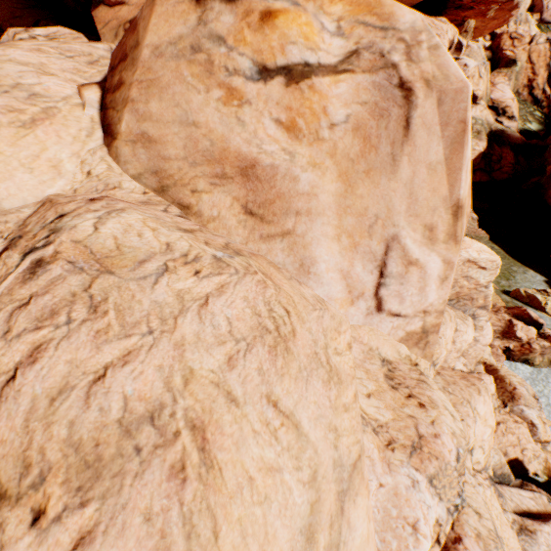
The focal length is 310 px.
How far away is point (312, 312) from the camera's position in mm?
3246

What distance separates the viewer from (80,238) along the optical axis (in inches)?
122

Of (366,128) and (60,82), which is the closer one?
(366,128)

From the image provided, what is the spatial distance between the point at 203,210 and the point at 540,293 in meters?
20.3

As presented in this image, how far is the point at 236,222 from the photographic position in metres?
4.74

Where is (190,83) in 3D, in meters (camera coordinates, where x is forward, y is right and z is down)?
(4.53, -1.26, -2.84)

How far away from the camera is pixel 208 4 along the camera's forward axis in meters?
4.53

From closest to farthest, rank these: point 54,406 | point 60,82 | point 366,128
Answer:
point 54,406
point 366,128
point 60,82

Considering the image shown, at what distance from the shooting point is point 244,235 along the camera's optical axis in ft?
15.4

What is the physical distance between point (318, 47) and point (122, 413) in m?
5.11

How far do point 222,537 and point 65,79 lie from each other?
25.1 feet

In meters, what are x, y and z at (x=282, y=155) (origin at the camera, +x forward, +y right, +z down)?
(4.57, 0.10, -1.76)

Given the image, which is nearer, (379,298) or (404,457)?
(404,457)

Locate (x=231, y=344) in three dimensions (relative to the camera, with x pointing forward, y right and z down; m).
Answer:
(2.70, -0.39, 0.59)

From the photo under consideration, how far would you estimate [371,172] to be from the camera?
4493 mm

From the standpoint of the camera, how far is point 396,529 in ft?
10.5

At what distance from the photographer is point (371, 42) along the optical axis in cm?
443

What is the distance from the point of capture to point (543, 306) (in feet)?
57.0

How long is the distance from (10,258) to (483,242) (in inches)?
999

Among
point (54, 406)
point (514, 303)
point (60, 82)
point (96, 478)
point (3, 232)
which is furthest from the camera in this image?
point (514, 303)

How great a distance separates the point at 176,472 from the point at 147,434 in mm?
316

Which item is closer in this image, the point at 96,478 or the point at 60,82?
the point at 96,478

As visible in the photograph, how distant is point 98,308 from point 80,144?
3738 millimetres
